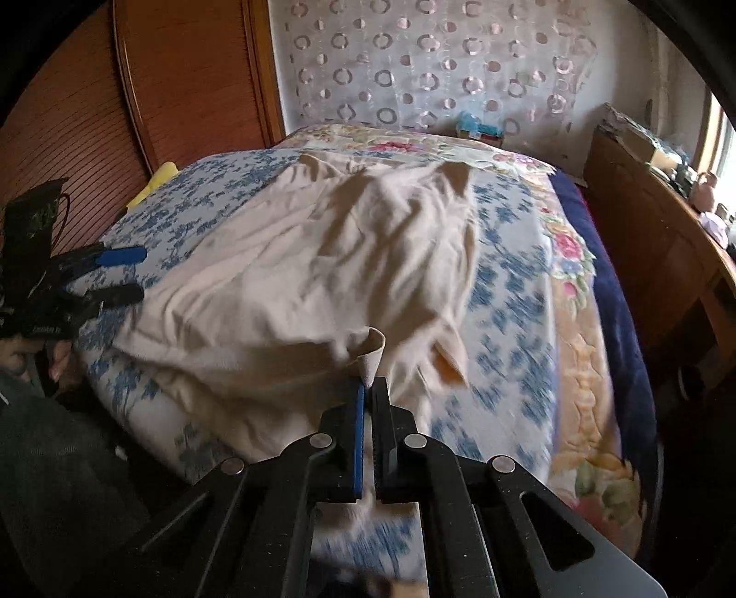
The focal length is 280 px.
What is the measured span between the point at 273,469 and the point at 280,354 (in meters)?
0.094

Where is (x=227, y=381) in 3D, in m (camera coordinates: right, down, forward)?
(-0.086, 0.041, 0.158)

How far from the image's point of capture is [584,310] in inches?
20.49

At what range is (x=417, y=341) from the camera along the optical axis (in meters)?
0.169

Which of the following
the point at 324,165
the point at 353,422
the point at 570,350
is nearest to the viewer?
the point at 353,422

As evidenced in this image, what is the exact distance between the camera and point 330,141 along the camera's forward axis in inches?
46.38

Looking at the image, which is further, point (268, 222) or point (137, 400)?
point (268, 222)

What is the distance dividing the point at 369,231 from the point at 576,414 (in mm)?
480

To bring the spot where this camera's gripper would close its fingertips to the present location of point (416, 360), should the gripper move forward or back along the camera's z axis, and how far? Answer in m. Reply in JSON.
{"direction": "forward", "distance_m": 0.038}

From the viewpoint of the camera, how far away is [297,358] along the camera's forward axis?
150mm

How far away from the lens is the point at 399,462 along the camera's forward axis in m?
0.075

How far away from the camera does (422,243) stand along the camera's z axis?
0.218 m

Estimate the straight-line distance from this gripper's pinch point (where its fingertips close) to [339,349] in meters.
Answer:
0.027

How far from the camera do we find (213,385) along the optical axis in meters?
0.160

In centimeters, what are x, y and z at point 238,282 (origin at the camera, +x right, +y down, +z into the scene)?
(-10.1, -2.5, 20.9)

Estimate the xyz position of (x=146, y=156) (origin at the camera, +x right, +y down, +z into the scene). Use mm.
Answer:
(-745, -535, 633)

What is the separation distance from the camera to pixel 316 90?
168.1 cm

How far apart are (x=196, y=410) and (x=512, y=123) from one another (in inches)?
86.97

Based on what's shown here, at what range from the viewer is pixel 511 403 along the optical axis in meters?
0.162

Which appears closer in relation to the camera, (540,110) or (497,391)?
(497,391)

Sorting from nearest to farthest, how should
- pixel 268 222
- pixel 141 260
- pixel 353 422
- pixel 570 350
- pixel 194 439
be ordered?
1. pixel 353 422
2. pixel 194 439
3. pixel 141 260
4. pixel 268 222
5. pixel 570 350

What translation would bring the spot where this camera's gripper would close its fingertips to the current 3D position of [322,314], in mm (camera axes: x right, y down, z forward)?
(-31, -36, 64)

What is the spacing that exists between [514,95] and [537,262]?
1.960m

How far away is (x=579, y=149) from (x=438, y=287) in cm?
221.6

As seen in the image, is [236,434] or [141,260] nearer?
[236,434]

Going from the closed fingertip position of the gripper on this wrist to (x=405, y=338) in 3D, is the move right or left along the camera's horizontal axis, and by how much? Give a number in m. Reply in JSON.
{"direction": "right", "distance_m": 0.023}

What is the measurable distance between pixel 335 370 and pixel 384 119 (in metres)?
2.198
